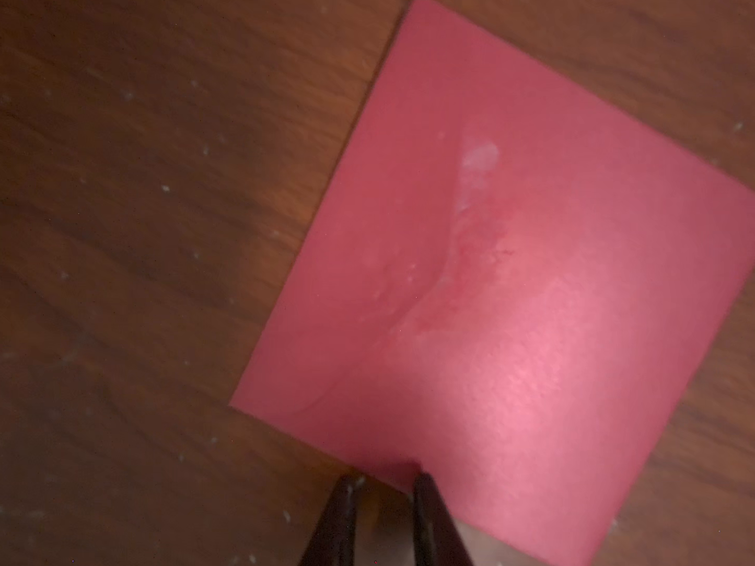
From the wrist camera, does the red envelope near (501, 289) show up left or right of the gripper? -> Right.
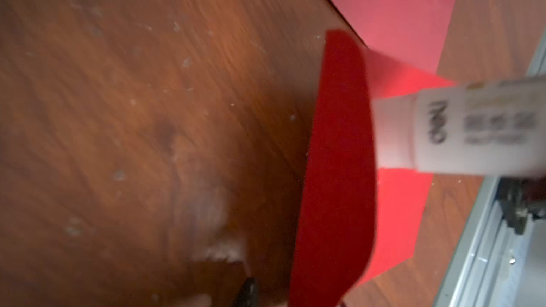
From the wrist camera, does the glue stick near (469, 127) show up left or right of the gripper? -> Right.
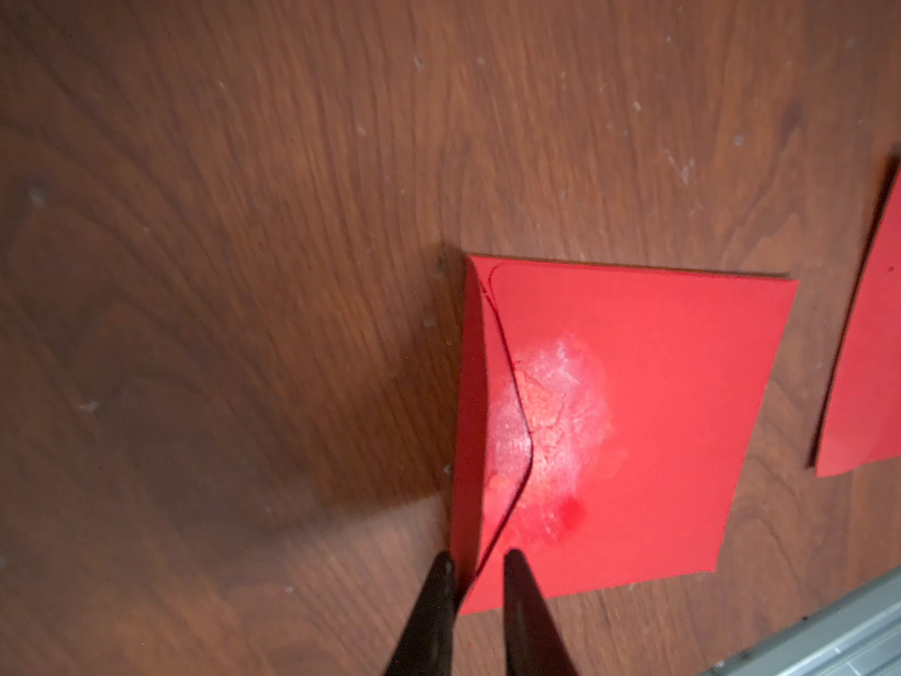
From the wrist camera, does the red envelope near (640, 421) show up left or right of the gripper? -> Right.
